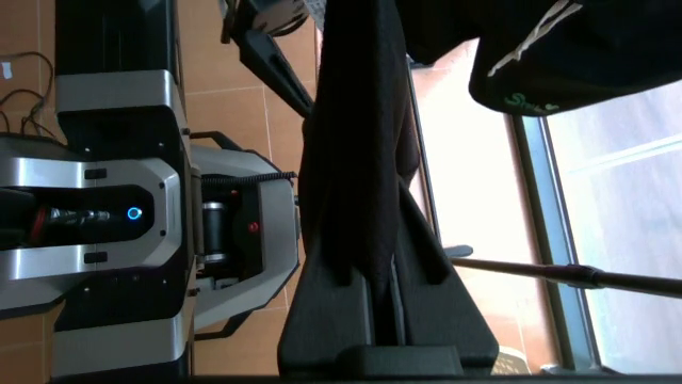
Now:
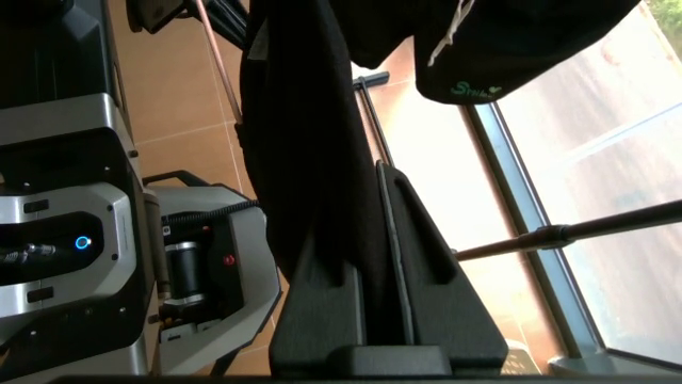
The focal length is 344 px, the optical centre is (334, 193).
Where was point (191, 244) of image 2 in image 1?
[218, 205]
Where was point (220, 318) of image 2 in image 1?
[238, 278]
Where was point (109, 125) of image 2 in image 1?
[167, 103]
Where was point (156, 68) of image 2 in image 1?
[200, 19]
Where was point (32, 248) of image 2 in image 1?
[91, 214]
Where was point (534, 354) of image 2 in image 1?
[529, 361]
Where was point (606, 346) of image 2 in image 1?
[602, 363]
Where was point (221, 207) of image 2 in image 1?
[251, 175]
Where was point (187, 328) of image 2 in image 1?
[206, 281]
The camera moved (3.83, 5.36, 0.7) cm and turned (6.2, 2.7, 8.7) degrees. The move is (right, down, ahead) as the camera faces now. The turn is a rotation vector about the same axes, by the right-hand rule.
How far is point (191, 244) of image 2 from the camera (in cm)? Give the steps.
Same point in image 1: (218, 205)
Lens distortion: small
Without the rotation = (218, 205) rotated by (-6.2, -2.7, -8.7) degrees = (204, 262)
Disparity in y = 262 - 244 = 18 px
Pixels from centre = 262 - 193 = 69 px
Depth = (focal length * move down - pixels from centre * move ahead) / disparity = (344 * 5.36 - 69 * 0.7) / 18 = (1843.84 - 48.3) / 18 = 1795.54 / 18 = 99.8 cm
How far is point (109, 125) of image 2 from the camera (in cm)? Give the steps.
Same point in image 1: (167, 103)
Lens distortion: small
Without the rotation = (167, 103) rotated by (-6.2, -2.7, -8.7) degrees = (141, 167)
Disparity in y = 167 - 125 = 42 px
Pixels from centre = 167 - 193 = -26 px
Depth = (focal length * move down - pixels from centre * move ahead) / disparity = (344 * 5.36 - (-26) * 0.7) / 42 = (1843.84 - (-18.2)) / 42 = 1862.04 / 42 = 44.3 cm
